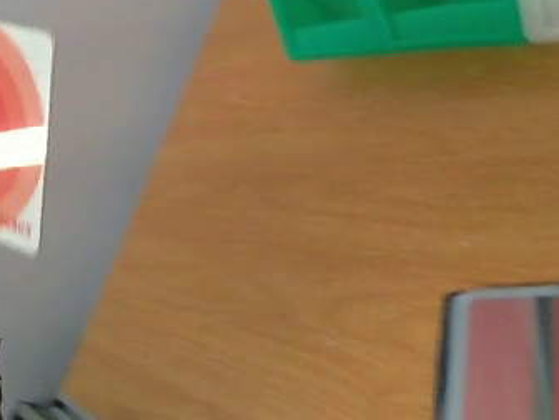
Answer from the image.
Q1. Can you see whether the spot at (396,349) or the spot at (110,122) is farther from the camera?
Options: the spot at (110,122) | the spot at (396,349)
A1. the spot at (110,122)

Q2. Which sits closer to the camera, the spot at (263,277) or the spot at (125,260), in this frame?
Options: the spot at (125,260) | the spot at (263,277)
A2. the spot at (263,277)

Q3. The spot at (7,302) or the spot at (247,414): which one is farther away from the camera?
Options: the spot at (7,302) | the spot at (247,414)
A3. the spot at (7,302)

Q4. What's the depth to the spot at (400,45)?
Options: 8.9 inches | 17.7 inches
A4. 17.7 inches

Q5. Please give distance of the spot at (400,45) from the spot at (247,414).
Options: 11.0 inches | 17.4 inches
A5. 11.0 inches

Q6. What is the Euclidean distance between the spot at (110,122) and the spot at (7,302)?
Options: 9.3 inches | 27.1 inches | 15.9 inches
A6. 9.3 inches

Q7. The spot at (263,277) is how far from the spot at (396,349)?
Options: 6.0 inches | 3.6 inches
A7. 6.0 inches

